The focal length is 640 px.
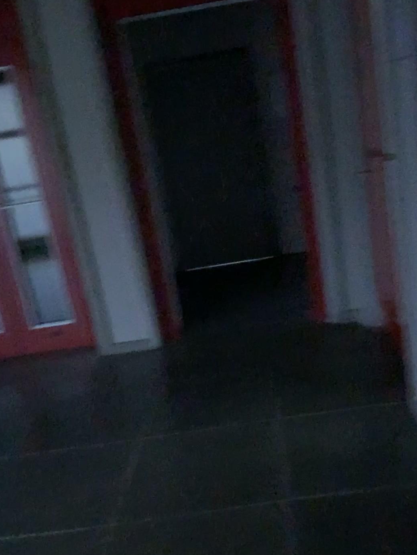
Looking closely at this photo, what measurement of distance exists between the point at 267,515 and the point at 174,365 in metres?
1.79

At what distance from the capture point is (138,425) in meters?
3.26

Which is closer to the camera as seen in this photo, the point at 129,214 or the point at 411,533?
the point at 411,533

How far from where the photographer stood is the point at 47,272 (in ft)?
15.2

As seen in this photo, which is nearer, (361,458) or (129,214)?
(361,458)

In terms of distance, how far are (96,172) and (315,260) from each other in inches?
60.8

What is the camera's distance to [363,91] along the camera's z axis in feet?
11.6

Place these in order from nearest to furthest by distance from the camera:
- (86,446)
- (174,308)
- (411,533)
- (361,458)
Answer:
(411,533)
(361,458)
(86,446)
(174,308)

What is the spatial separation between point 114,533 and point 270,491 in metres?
0.61

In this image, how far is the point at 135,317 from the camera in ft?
14.3

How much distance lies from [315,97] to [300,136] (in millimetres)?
251

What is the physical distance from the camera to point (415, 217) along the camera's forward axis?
2.54 m

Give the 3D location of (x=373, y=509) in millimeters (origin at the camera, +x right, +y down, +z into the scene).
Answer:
(578, 817, 2200)

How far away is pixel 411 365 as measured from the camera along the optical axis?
2.92 meters

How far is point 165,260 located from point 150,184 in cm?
53

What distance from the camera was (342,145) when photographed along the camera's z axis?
3.98 m

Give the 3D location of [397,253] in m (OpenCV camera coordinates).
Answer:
(0.88, -0.11, 2.96)

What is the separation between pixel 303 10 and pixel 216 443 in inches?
103

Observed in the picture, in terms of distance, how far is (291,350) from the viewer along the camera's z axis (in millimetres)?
3886

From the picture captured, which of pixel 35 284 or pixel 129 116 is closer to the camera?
pixel 129 116

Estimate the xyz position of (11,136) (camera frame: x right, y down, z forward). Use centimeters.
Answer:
(-132, -95, 443)

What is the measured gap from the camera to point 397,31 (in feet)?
7.79

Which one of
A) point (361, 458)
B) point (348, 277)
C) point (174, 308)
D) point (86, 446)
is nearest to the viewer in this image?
point (361, 458)
